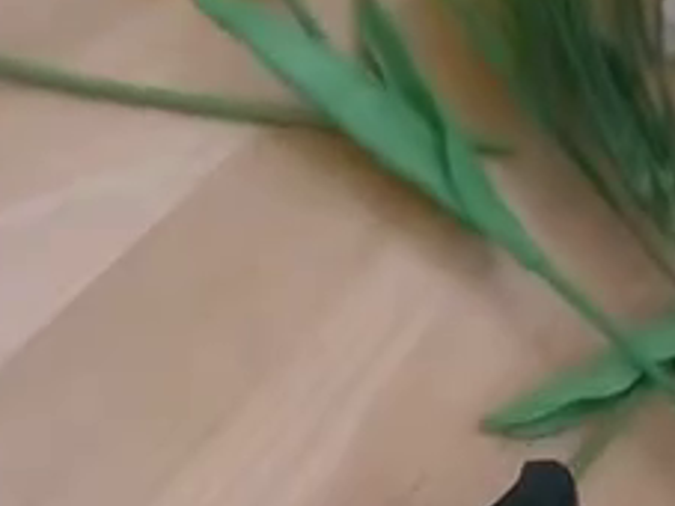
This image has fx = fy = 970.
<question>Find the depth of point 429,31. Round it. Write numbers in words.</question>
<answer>thirty-one centimetres</answer>
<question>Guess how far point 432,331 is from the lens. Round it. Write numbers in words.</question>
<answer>twenty-six centimetres</answer>
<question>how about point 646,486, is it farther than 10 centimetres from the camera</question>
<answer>yes</answer>
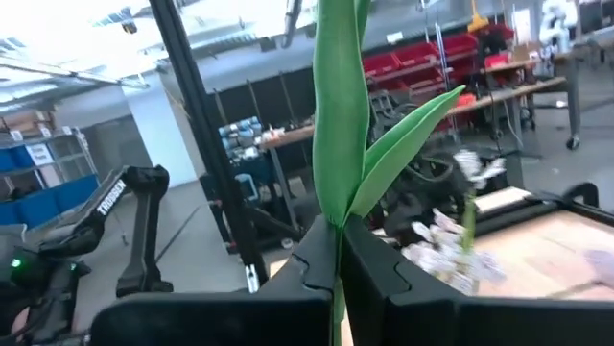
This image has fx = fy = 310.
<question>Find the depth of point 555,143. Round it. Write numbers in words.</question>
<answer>three hundred sixteen centimetres</answer>
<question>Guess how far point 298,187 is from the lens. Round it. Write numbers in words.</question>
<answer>three hundred twelve centimetres</answer>
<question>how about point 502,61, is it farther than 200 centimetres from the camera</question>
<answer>yes</answer>
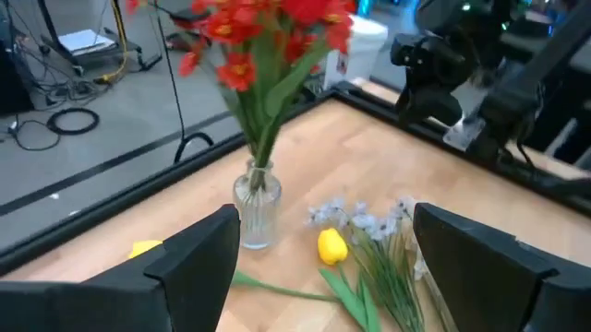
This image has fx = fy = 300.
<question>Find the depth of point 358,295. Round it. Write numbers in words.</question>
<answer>thirty-six centimetres</answer>
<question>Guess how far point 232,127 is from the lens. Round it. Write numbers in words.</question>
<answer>two hundred thirteen centimetres</answer>
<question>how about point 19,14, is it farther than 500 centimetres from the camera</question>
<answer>no</answer>
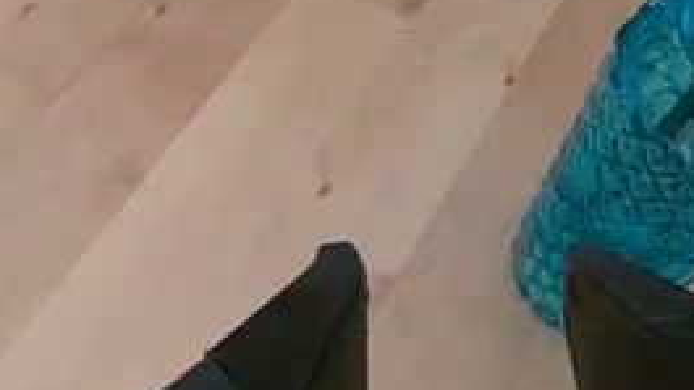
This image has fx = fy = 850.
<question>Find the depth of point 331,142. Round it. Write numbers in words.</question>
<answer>thirty-one centimetres</answer>
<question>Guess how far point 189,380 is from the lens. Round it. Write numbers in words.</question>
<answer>seven centimetres</answer>
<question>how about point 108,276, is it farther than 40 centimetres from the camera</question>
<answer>no</answer>
